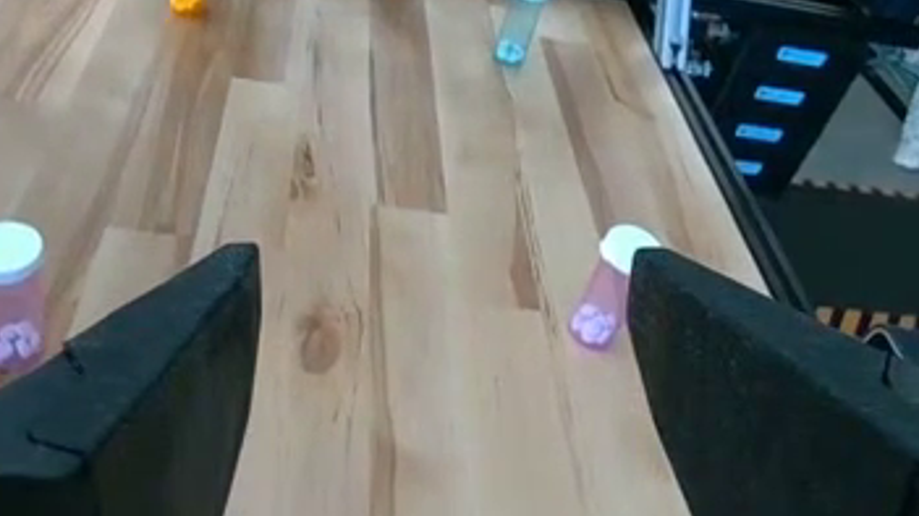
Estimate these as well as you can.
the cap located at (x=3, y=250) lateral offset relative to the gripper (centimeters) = left: 15.5
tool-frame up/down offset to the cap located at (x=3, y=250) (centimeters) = down: 9.2
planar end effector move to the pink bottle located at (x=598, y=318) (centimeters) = right: 9.2, down: 16.5
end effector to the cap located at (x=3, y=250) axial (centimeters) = 18.8
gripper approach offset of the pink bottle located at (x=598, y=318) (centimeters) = 26.0
